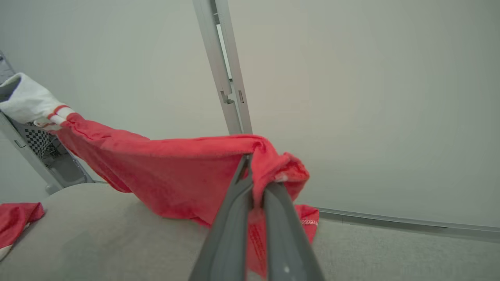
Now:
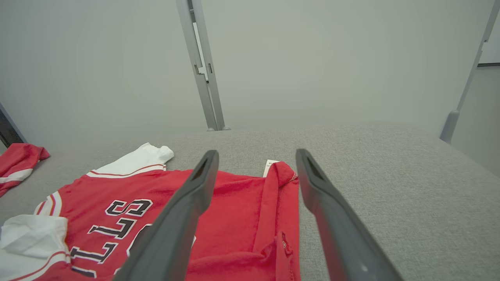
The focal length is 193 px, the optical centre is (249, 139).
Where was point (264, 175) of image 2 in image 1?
out of view
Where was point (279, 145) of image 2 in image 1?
out of view
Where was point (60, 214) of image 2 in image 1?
out of view
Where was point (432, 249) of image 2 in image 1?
out of view
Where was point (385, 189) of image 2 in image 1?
out of view
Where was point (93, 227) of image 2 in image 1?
out of view
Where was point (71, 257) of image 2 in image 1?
out of view
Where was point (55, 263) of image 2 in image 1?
out of view
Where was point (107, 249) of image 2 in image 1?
out of view
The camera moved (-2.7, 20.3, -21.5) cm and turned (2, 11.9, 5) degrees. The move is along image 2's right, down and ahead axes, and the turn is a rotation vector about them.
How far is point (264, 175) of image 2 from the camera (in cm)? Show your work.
Match in image 1: out of view, so can't triangulate
Depth by eye ~ 30.8 cm
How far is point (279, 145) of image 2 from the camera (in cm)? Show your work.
Match in image 1: out of view, so can't triangulate
Depth by eye ~ 39.3 cm
